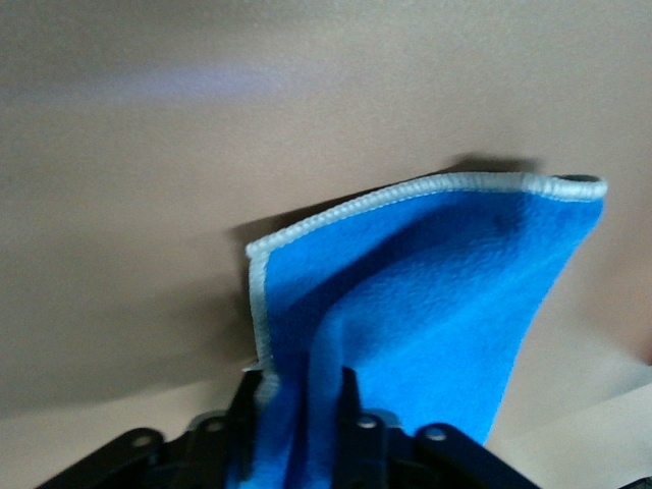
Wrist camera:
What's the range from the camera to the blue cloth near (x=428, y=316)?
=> 13.6cm
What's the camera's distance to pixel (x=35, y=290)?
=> 11.3cm
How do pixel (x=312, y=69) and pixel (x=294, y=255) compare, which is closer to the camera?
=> pixel (x=312, y=69)
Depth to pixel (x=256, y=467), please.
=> 11.5cm
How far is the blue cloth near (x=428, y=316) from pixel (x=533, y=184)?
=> 5.7cm
